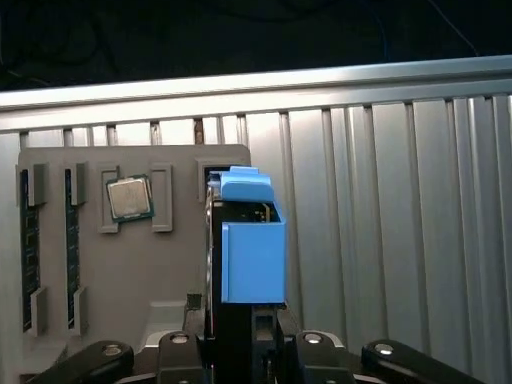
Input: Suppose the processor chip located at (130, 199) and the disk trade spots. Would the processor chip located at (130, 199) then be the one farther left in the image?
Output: No.
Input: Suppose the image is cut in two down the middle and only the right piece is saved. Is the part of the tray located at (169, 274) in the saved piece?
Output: No.
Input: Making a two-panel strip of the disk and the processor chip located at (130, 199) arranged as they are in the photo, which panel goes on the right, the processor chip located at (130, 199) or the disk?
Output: The disk.
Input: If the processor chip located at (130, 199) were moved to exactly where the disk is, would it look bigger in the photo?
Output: Yes.
